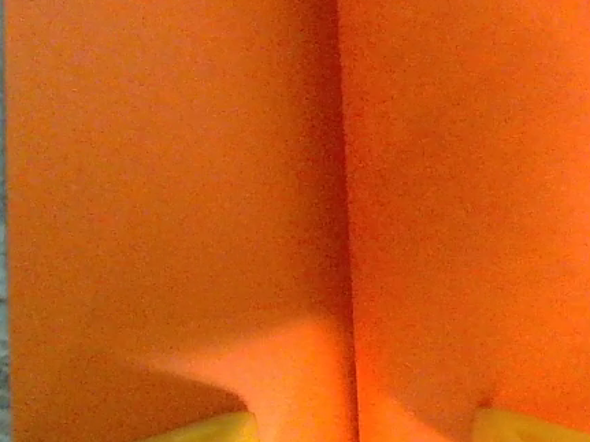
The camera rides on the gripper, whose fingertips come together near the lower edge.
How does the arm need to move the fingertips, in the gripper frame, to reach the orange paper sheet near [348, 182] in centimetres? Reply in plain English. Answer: To bring the fingertips to the orange paper sheet near [348, 182], the gripper must move 0.3 cm left, 3.8 cm up and 2.4 cm forward.
